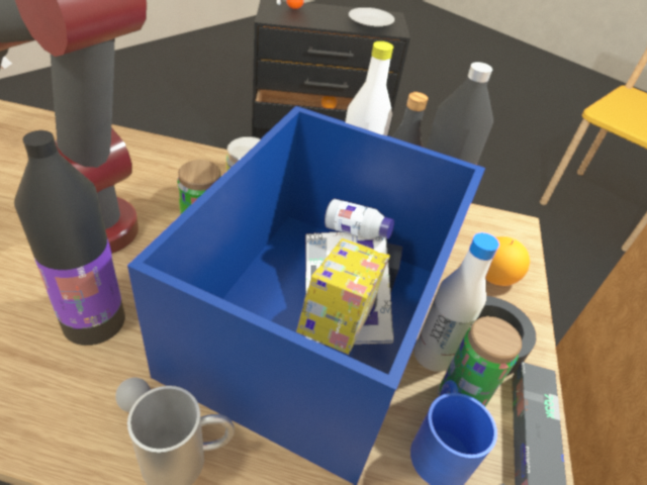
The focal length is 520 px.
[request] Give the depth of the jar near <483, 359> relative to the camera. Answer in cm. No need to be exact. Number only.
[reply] 62
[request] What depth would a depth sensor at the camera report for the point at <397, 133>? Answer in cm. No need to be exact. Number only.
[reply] 90
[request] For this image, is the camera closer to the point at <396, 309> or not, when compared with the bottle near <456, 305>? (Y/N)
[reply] N
